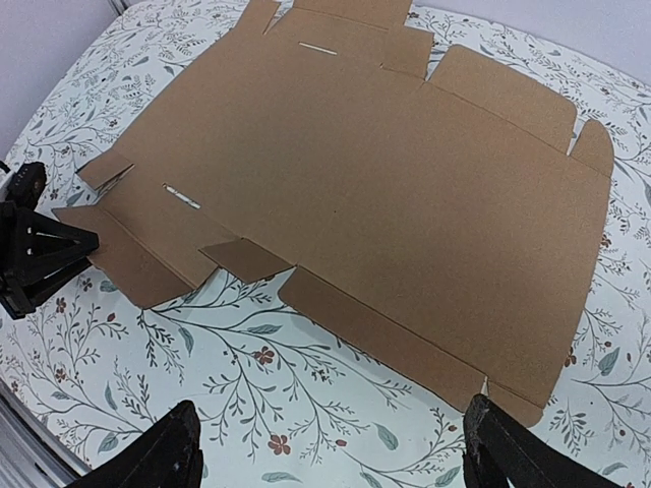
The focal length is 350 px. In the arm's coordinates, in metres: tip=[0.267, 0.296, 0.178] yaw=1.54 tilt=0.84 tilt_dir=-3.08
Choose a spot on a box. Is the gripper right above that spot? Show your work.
Box: pixel (432, 212)
Going straight down, the gripper lands at: (353, 397)
Offset right in the picture ≈ 0.077 m
Offset up in the picture ≈ 0.151 m
Picture right, in the arm's axes = (cos(yaw), sin(yaw)) = (cos(1.54), sin(1.54)) = (0.031, 1.000)
Picture up, in the arm's axes = (-sin(yaw), cos(yaw)) = (-1.000, 0.031)
Move = offset right · picture right + offset up · picture up = 0.077 · (0.031, 1.000) + 0.151 · (-1.000, 0.031) = (-0.149, 0.082) m
New position = tip + move = (0.267, 0.296) + (-0.149, 0.082) = (0.118, 0.378) m
Length of the move = √((-0.149)² + 0.082²) = 0.170 m
Lined up (within 0.02 m)? 0.170 ≥ 0.02, so no
